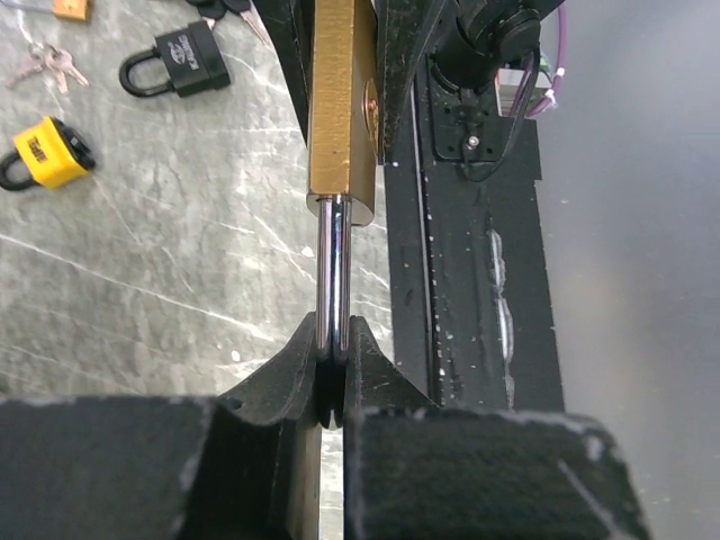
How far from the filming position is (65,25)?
386mm

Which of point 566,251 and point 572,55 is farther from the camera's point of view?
point 572,55

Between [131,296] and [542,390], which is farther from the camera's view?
[542,390]

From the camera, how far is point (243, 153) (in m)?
0.394

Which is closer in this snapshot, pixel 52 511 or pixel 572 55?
pixel 52 511

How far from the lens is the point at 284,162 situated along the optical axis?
399 mm

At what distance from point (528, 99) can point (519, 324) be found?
22.1cm

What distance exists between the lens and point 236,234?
37.9 cm

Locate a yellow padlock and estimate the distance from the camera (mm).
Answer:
(45, 152), 337 mm

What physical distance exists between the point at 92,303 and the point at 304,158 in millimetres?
215

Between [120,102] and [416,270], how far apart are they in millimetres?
302

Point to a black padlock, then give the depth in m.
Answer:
(180, 62), 0.373 m

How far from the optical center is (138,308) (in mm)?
355

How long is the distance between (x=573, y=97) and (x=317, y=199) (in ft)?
1.536

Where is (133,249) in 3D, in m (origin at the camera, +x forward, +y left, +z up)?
(0.362, 0.186, 0.020)

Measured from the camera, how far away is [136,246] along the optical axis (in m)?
0.363

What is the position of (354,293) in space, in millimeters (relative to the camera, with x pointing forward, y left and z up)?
(387, 3, -18)

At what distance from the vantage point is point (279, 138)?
1.318 ft

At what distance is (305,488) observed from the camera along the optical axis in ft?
0.220
